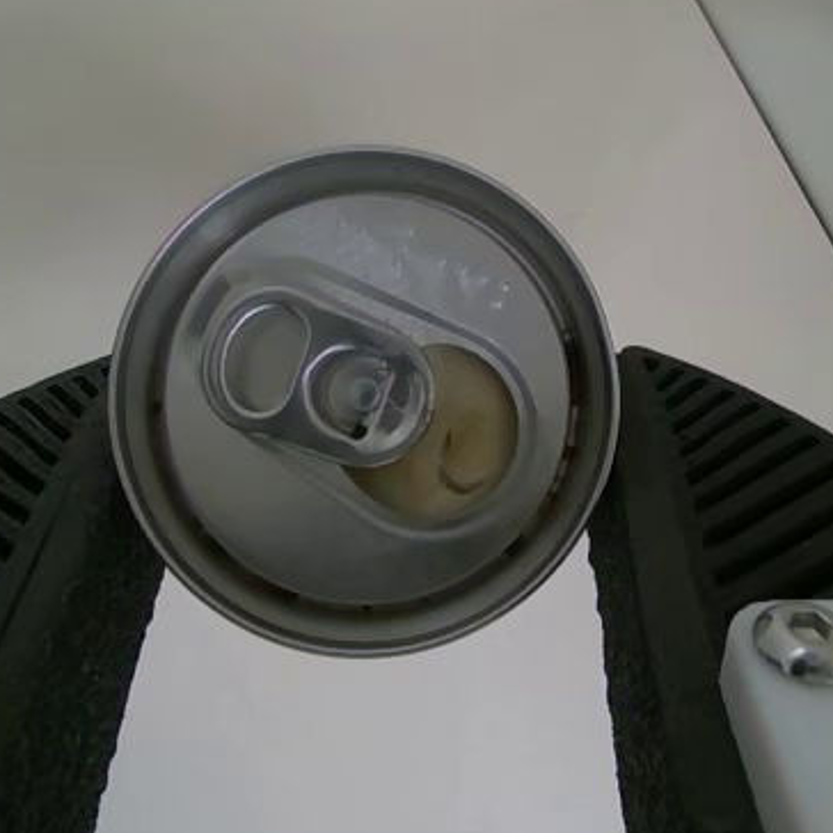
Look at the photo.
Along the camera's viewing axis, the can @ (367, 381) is 9.5 cm out.
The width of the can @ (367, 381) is 5.5 cm.
